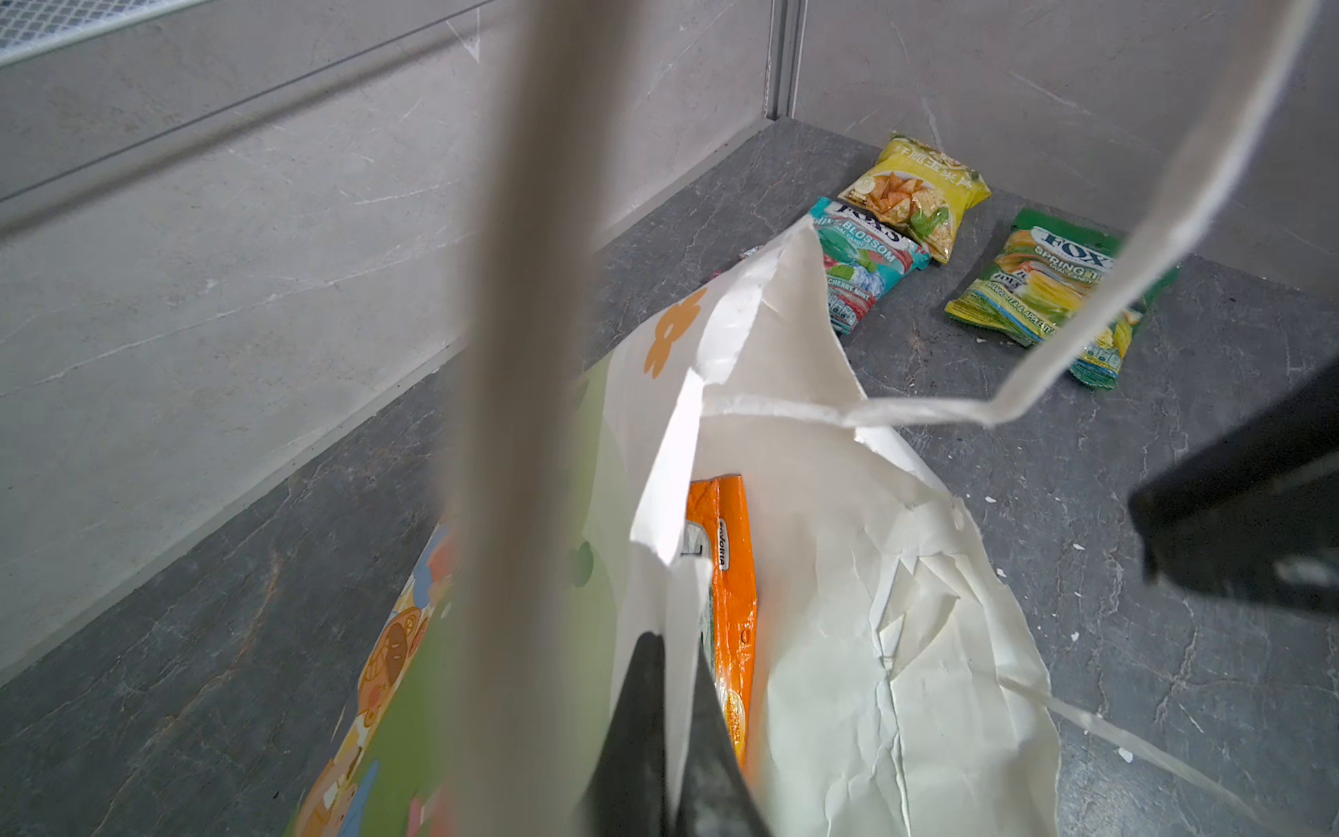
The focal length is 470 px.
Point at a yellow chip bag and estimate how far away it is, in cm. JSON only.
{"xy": [918, 190], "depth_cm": 48.8}
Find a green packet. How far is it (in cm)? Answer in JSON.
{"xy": [1039, 280], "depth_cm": 42.3}
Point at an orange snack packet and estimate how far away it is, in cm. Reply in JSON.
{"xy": [718, 536], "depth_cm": 23.4}
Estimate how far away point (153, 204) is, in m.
0.29
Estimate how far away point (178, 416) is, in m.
0.35
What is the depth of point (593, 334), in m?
0.47
